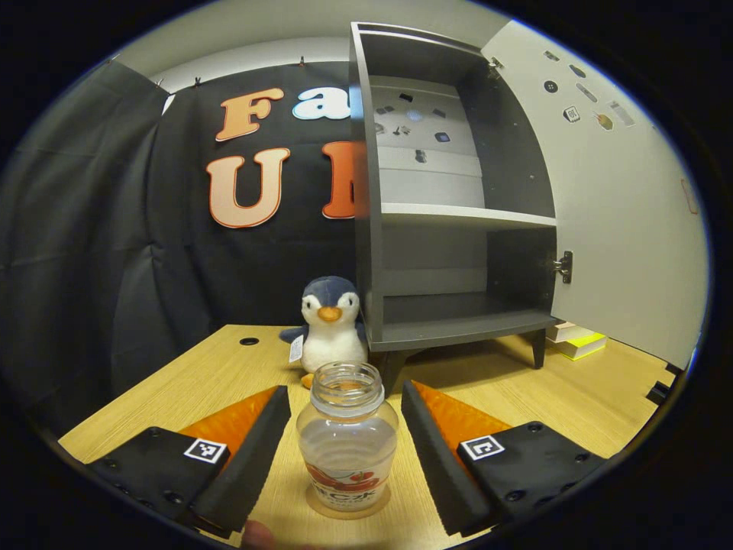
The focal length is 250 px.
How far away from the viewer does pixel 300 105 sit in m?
0.71

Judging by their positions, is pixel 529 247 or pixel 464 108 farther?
pixel 464 108

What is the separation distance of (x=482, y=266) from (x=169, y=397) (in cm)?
81.1

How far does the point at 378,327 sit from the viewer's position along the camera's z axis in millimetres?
348

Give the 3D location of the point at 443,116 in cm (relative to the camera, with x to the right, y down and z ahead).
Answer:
(25.2, -56.0, 59.0)

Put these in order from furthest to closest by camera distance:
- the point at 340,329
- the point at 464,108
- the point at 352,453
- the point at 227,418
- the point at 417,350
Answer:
the point at 464,108 → the point at 340,329 → the point at 417,350 → the point at 352,453 → the point at 227,418

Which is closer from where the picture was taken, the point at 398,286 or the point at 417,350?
the point at 417,350

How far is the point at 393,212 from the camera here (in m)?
0.32

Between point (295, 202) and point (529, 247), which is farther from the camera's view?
point (295, 202)

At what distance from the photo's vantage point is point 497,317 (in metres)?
0.41

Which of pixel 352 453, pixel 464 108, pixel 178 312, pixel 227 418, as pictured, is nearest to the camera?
pixel 227 418

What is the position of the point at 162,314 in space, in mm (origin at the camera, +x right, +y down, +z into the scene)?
(-726, 158, 648)

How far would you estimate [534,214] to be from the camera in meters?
0.42

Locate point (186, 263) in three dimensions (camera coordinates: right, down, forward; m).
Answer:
(-0.672, -0.054, 0.748)

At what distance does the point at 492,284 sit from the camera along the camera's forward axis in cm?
60.1

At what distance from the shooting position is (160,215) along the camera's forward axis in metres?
0.65

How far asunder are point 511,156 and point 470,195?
18.8 centimetres

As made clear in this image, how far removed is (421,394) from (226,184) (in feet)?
2.94

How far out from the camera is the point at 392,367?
377 mm

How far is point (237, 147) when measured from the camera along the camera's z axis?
0.69 metres

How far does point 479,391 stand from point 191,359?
64.7 centimetres

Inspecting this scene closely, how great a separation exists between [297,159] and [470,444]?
2.880 ft

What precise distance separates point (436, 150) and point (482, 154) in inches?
5.53
